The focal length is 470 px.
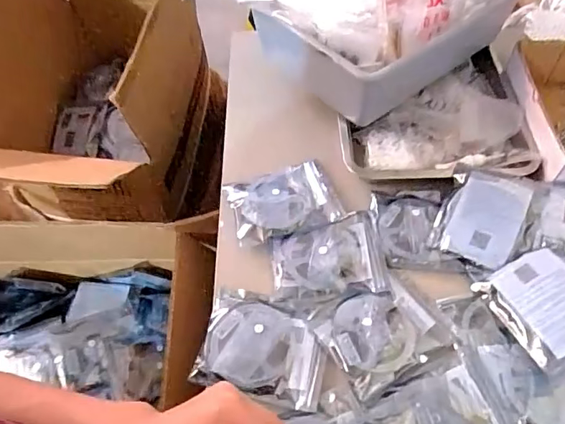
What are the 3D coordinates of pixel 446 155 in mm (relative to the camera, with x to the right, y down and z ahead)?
(246, -84, 681)

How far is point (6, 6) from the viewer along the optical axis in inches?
46.46

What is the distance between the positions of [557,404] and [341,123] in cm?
47.0

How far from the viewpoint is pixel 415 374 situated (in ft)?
1.738

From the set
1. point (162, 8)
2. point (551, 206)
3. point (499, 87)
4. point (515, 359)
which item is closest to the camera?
point (515, 359)

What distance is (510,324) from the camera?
53.7 centimetres

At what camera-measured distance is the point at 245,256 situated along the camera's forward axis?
62.8cm

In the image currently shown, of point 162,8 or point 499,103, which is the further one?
point 162,8

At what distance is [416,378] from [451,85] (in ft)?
1.525

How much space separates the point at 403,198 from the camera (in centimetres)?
67.0

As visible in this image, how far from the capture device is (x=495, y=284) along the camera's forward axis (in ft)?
1.866

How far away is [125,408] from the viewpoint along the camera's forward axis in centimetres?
38.5

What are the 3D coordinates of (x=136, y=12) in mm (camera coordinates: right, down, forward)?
(-369, -504, 1212)

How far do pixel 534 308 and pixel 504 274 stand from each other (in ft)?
0.184

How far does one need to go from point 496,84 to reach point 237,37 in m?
0.472

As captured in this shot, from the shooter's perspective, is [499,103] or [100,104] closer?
[499,103]

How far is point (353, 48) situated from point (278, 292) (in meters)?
0.336

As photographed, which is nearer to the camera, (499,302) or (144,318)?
(499,302)

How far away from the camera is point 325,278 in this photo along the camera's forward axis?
1.976 ft

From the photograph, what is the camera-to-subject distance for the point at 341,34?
0.609 meters

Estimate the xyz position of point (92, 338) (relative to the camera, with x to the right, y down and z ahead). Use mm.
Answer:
(-311, 208, 795)

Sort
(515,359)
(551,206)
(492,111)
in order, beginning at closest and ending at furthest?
(515,359) < (551,206) < (492,111)

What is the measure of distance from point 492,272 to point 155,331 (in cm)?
56.0
